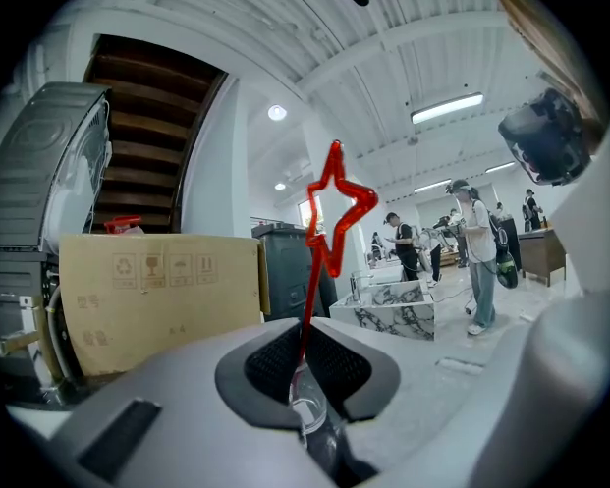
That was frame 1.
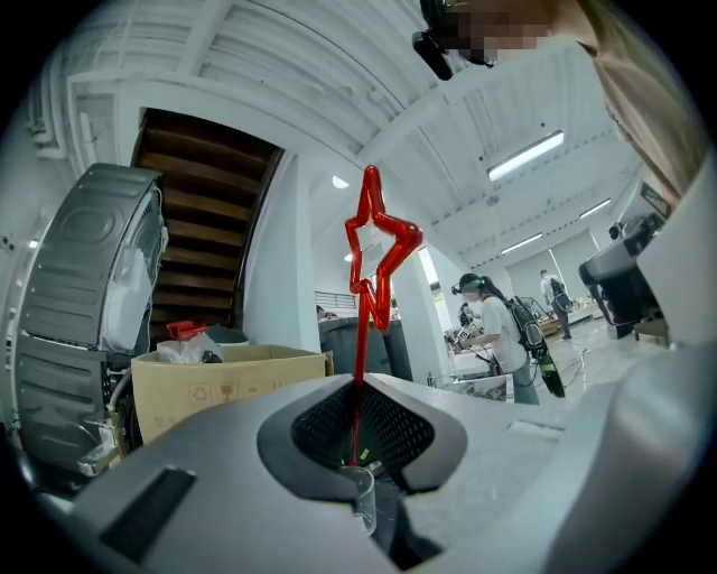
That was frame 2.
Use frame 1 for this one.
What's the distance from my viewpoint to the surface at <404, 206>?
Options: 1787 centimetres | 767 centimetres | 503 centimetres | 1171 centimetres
503 centimetres
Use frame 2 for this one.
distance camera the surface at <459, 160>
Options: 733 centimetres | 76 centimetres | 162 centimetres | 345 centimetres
162 centimetres
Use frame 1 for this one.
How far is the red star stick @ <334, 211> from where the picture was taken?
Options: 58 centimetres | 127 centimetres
127 centimetres
